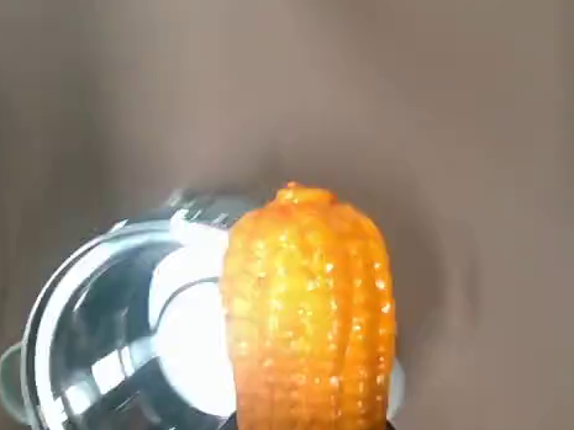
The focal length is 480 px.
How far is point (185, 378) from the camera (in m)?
0.421
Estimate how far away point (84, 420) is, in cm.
37.8
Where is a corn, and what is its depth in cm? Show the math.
Location: (306, 360)
Edge pixels: (231, 362), (393, 362)
Size in the image = 393 - 231 = 162 px
Physical size ≈ 4.3 cm
Distance from the camera = focal length * physical size / size in the image = 480 * 4.3 / 162 = 12.7 cm
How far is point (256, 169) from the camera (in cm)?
43.9
